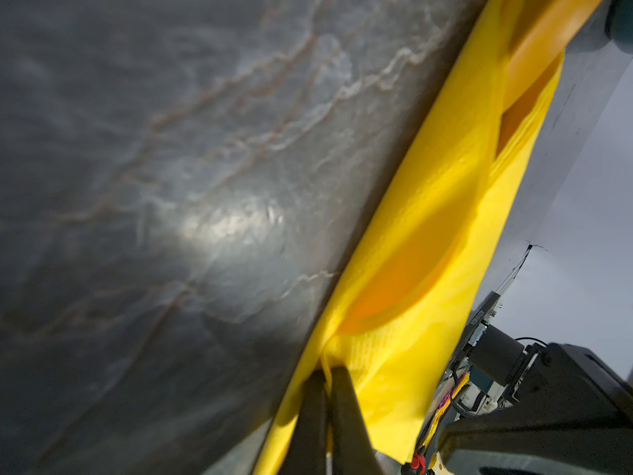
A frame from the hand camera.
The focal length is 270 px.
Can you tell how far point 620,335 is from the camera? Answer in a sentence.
From where the picture was taken, point 620,335 is about 51.2 cm away.
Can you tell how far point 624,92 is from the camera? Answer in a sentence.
From where the picture was taken, point 624,92 is about 40.0 cm away.
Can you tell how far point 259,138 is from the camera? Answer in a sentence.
From where the picture was taken, point 259,138 is about 4.5 cm away.
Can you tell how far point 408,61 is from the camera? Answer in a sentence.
From where the picture was taken, point 408,61 is about 6.0 cm away.
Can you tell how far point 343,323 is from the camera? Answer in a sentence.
From where the picture was taken, point 343,323 is about 8.9 cm away.
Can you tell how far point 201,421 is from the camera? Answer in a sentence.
From where the picture was taken, point 201,421 is about 6.8 cm away.
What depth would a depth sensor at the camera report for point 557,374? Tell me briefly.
The photo places point 557,374 at a depth of 14.8 cm.
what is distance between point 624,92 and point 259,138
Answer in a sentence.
Point 259,138 lies at a distance from point 624,92 of about 63.5 cm.
